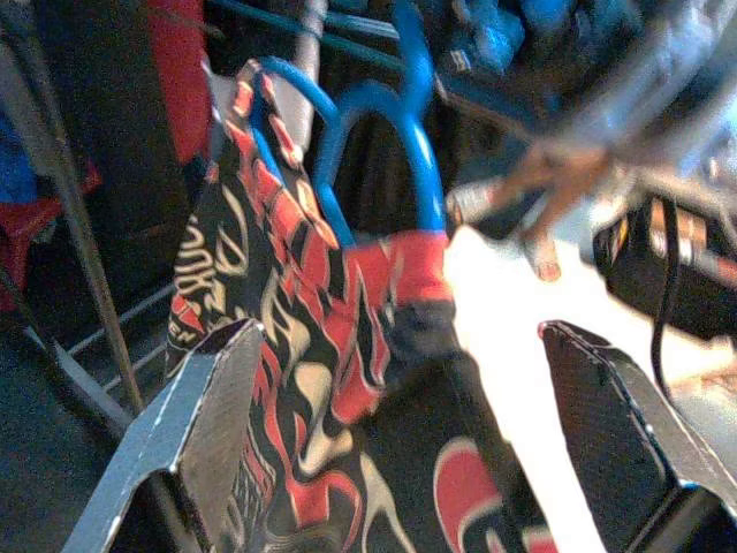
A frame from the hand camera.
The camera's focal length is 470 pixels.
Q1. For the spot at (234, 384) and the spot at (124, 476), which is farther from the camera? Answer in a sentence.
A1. Between the spot at (124, 476) and the spot at (234, 384), the one that lies farther from the camera is the spot at (234, 384).

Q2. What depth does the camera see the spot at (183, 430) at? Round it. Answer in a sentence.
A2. The range from the camera to the spot at (183, 430) is 7 centimetres.

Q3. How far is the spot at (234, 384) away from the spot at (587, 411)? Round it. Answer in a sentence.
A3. The 3D distance between the spot at (234, 384) and the spot at (587, 411) comes to 7 centimetres.

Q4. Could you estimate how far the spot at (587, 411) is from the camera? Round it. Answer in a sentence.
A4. From the viewpoint of this photo, the spot at (587, 411) is 9 centimetres away.

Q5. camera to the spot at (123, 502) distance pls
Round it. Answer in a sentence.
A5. The distance from the camera to the spot at (123, 502) comes out to 6 centimetres.

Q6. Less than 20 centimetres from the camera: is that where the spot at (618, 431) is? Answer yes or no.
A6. yes

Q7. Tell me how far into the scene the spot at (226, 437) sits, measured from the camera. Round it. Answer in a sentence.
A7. Measured from the camera, the spot at (226, 437) is 8 centimetres away.

